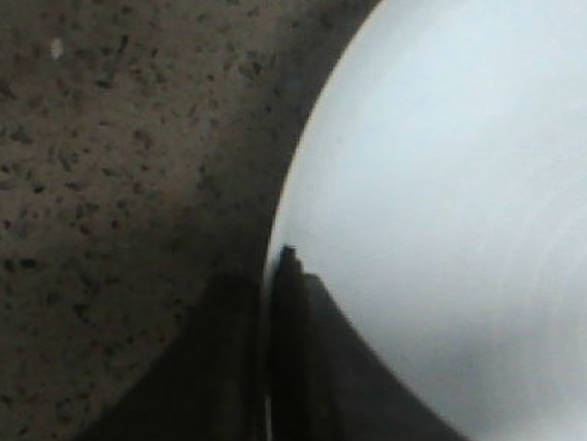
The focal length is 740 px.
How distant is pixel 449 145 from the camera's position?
15.0 centimetres

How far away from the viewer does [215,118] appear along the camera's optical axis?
0.139m

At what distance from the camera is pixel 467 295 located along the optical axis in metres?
0.152

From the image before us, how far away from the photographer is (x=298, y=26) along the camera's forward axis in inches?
5.67

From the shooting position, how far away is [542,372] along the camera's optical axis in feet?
0.517

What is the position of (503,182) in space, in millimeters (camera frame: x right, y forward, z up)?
(43, 154, 8)

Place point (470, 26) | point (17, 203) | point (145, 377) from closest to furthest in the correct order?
point (145, 377) < point (17, 203) < point (470, 26)

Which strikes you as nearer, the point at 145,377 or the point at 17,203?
the point at 145,377

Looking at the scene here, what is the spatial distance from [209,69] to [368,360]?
0.070m

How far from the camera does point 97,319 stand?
0.133 m

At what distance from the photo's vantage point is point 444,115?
5.88 inches

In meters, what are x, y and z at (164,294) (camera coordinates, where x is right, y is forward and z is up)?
(-0.024, 0.136, -0.013)

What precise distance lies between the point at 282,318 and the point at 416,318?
4.8cm

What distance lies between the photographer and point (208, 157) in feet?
0.455

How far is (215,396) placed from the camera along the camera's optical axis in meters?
0.080

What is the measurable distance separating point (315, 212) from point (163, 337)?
3.6 centimetres

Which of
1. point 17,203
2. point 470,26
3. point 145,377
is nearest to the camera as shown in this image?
point 145,377

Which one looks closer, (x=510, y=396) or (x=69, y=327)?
(x=69, y=327)

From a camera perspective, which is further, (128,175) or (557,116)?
(557,116)

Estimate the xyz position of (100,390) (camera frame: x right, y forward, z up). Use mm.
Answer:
(-34, 133, -30)

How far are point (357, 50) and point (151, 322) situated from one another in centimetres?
6.4

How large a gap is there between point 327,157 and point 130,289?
4.4 cm

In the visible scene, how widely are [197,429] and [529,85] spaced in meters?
0.112
